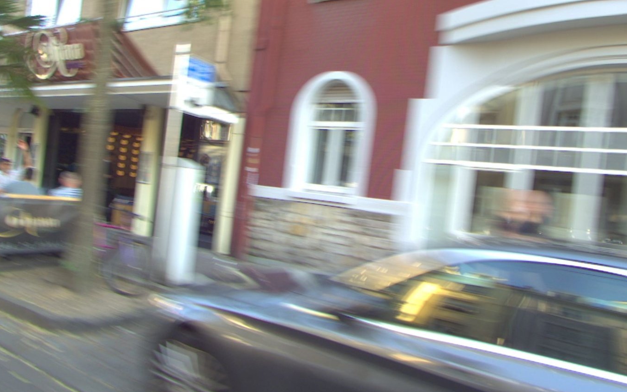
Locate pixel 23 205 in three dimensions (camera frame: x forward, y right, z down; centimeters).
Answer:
(598, -379, 12)

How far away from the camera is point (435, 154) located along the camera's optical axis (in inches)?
286

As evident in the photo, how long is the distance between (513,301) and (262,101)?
21.8 feet

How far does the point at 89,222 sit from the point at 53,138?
9566 millimetres

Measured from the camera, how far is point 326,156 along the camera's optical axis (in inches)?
353

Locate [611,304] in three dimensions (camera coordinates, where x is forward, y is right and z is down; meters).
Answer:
(1.87, 1.24, 0.43)

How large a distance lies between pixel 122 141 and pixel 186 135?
3.28 metres

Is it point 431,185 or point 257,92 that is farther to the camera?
point 257,92

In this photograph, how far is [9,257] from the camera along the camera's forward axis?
6268 millimetres

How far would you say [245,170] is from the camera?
899 centimetres

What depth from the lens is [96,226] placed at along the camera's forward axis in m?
5.21

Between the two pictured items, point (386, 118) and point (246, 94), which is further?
point (246, 94)

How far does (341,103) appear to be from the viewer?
8.23 metres

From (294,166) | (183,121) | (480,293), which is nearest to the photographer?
(480,293)

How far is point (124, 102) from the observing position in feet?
34.1

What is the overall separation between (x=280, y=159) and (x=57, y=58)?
5.77 m

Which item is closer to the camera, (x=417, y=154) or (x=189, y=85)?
(x=189, y=85)

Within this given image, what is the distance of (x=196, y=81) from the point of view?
20.9 feet

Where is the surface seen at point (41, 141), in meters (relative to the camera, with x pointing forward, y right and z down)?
(13.24, -7.84, -1.49)

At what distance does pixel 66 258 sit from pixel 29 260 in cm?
76

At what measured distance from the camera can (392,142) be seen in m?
7.44

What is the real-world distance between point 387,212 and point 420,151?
1068 mm

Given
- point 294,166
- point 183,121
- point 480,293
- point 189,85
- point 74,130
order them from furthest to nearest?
point 74,130 → point 183,121 → point 294,166 → point 189,85 → point 480,293
